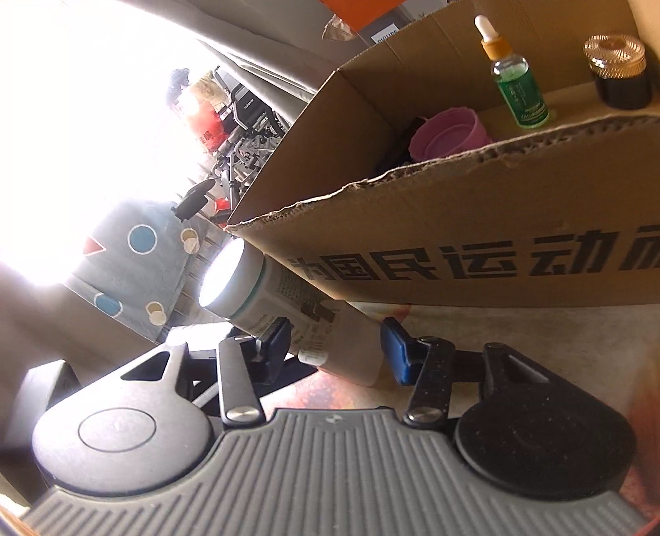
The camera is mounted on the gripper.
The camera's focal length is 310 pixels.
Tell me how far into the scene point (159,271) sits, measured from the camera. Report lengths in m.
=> 2.027 meters
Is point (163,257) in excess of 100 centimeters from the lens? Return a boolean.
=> true
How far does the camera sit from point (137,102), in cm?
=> 181.2 centimeters
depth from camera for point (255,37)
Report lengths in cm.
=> 105.4 centimeters
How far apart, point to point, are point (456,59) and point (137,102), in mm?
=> 2460 millimeters
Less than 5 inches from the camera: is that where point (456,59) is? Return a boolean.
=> false
